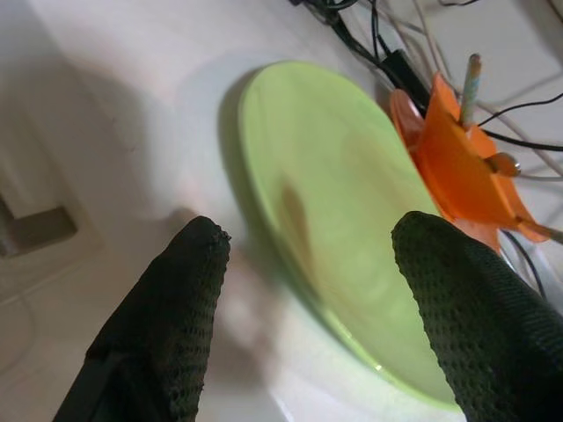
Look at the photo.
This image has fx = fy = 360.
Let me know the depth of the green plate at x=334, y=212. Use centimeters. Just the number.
19.1

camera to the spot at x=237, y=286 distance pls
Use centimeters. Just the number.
13.7

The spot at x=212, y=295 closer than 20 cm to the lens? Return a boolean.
True

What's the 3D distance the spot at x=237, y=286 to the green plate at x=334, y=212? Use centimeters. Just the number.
7.6

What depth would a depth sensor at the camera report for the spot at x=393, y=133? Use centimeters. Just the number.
30.8

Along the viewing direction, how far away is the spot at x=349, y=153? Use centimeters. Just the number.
24.7

